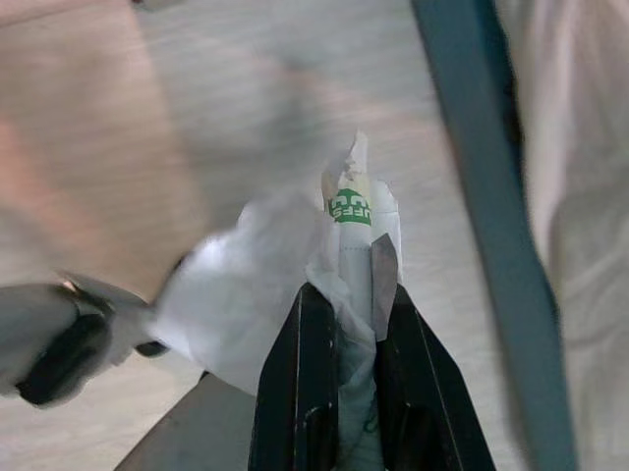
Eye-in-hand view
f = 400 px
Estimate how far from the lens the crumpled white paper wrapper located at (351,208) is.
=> 4.0 in
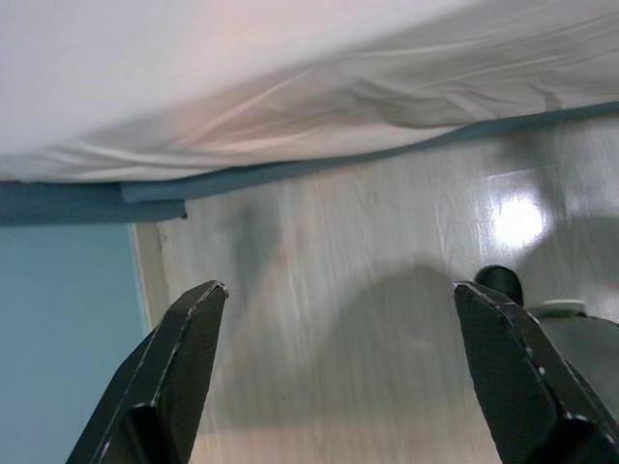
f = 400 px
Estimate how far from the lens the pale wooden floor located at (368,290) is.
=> 27.3 in
